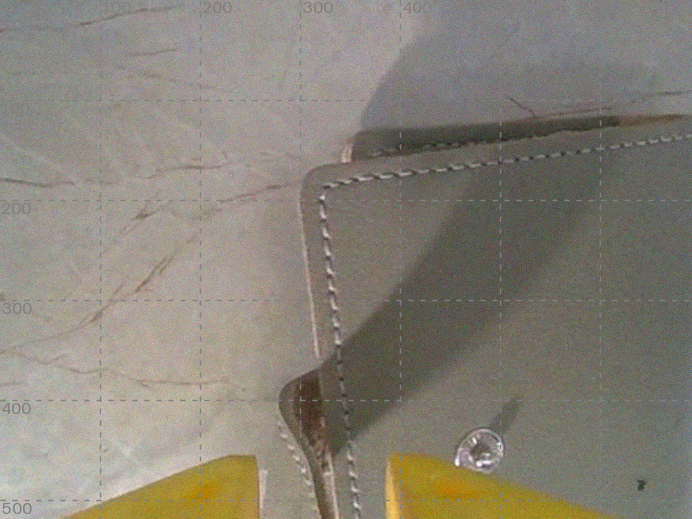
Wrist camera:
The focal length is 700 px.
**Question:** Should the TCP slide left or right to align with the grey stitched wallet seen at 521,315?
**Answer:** right

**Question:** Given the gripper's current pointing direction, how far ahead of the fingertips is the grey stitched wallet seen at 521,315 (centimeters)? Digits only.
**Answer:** 3.0

